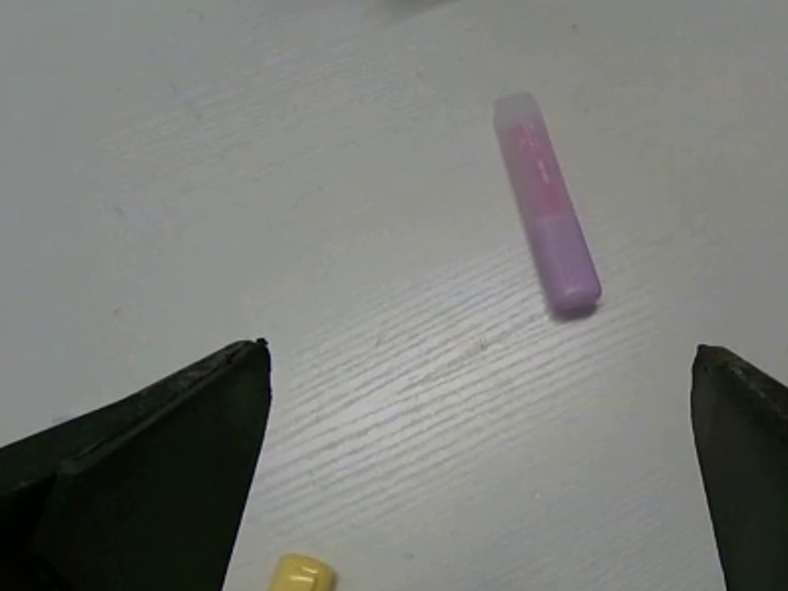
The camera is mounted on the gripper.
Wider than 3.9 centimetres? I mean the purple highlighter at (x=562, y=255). Nope
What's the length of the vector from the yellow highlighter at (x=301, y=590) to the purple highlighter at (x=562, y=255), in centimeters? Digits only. 18.1
